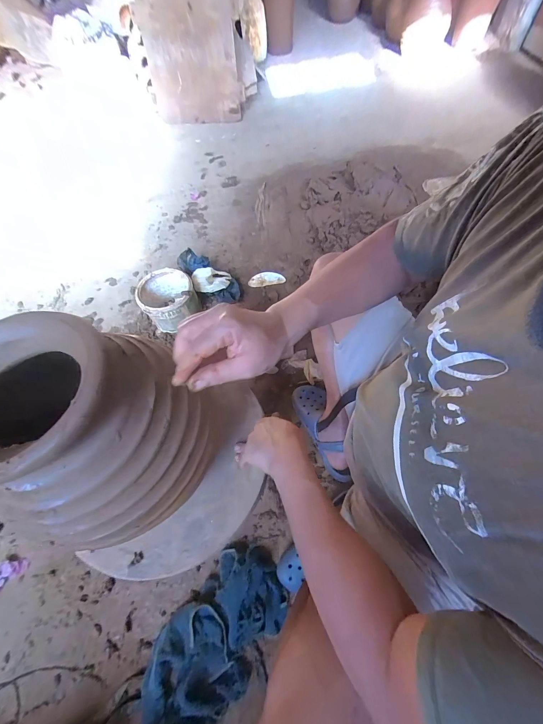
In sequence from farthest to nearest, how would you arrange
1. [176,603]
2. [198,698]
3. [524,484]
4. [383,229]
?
[176,603] → [198,698] → [383,229] → [524,484]

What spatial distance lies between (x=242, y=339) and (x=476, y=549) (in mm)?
254

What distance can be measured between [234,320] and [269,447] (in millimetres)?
217

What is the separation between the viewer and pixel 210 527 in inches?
19.12

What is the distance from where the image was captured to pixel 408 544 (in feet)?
1.247

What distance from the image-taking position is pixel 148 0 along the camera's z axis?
1.548m

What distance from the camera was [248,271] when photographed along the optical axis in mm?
1126

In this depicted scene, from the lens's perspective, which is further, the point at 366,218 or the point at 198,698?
the point at 366,218

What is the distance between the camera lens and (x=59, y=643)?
2.154 ft

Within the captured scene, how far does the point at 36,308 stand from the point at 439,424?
1422 mm

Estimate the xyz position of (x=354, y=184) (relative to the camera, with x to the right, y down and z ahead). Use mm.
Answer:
(320, -673, 1069)

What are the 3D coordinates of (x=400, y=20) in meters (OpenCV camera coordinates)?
(0.798, -2.088, 1.711)

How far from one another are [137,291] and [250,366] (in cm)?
77.7

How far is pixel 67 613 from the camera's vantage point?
26.77 inches

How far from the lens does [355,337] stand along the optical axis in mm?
598

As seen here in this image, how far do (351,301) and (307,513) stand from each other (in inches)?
11.37

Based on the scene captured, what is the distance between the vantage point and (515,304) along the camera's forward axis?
18.3 centimetres

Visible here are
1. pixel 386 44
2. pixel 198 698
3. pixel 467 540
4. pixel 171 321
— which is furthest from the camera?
pixel 386 44

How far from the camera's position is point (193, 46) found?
1.667 metres

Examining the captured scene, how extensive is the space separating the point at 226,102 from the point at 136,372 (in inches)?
73.95

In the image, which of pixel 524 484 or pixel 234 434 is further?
pixel 234 434

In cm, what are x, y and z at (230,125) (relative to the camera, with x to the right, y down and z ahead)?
(-21.2, -128.3, 157.8)

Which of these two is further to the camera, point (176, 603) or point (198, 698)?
point (176, 603)
